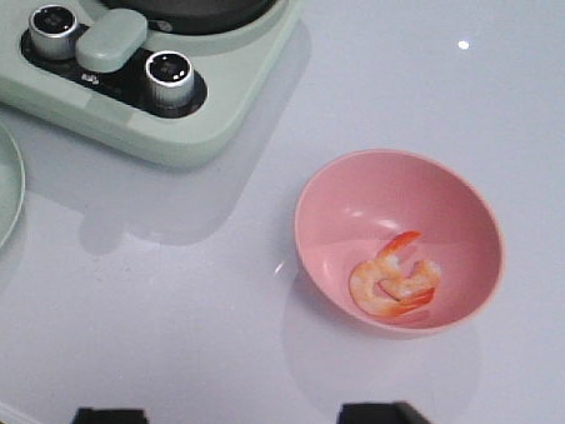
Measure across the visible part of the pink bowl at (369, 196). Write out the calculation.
Physical size ≈ 13.1 cm
Opposite edges: (299, 201), (498, 281)
Apparent size = √((498 - 299)² + (281 - 201)²) = 214 px
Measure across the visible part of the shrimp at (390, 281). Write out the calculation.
Physical size ≈ 6.2 cm
Opposite edges: (355, 302), (429, 259)
Apparent size = √((429 - 355)² + (302 - 259)²) = 86 px
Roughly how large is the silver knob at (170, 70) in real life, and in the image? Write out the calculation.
Physical size ≈ 3.6 cm
Opposite edges: (170, 51), (170, 106)
Apparent size = 106 - 51 = 55 px
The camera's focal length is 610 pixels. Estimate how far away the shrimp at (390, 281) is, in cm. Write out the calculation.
Distance = focal length × physical size / apparent size = 610 × 6.2 / 86 = 44.0 cm
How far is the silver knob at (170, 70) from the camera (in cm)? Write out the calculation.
Distance = focal length × physical size / apparent size = 610 × 3.6 / 55 = 39.9 cm
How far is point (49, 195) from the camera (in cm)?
44.3
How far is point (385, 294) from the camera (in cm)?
42.0
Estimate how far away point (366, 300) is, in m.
0.415
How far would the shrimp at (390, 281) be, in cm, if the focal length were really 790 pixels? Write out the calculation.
Distance = focal length × physical size / apparent size = 790 × 6.2 / 86 = 57.0 cm
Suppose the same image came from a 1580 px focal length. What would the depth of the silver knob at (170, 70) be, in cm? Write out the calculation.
Distance = focal length × physical size / apparent size = 1580 × 3.6 / 55 = 103.4 cm
